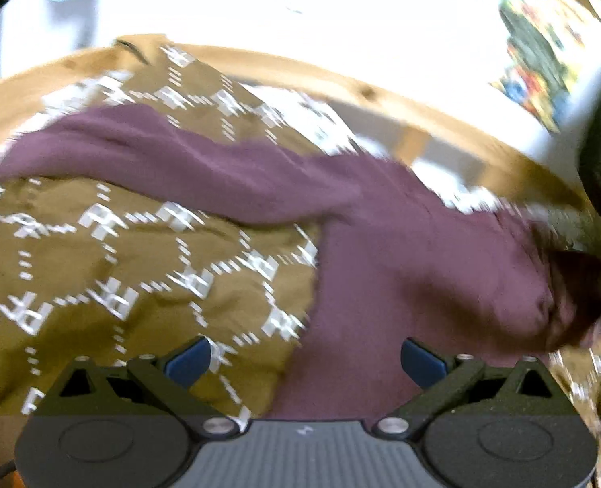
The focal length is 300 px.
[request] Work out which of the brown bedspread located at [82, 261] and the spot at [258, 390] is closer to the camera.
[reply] The brown bedspread located at [82, 261].
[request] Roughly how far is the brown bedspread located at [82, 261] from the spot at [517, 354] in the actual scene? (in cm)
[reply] 48.2 centimeters.
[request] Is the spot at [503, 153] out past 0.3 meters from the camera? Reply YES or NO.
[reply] YES.
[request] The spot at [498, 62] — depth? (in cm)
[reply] 41.8 centimeters.
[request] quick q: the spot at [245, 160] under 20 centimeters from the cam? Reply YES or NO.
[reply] NO.
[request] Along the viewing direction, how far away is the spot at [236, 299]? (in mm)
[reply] 264 millimeters.
